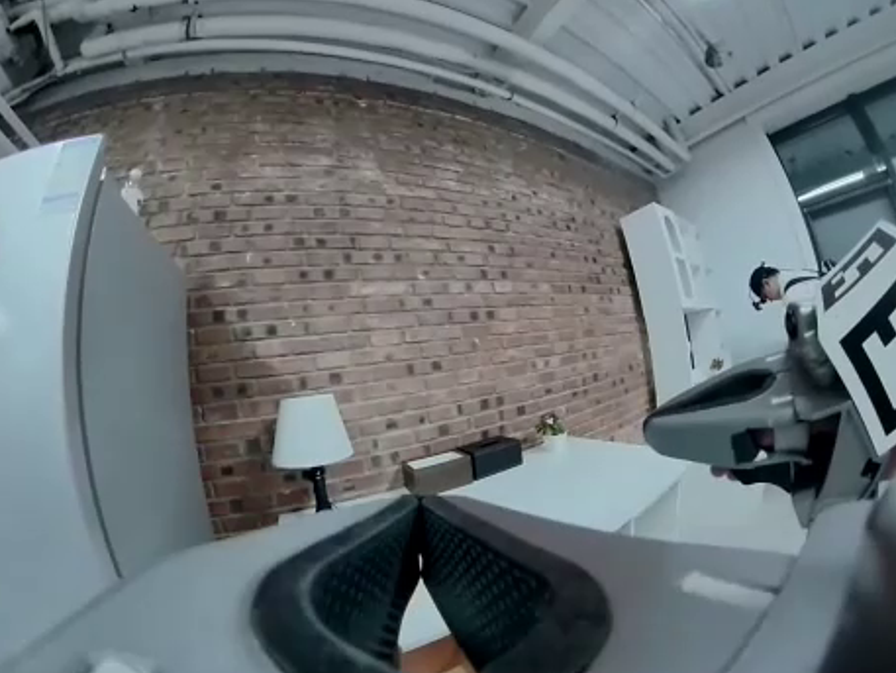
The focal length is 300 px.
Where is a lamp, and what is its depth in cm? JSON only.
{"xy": [310, 438], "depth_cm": 70.1}
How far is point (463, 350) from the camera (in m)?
1.157
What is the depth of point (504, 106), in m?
1.442
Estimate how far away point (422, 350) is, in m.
1.091
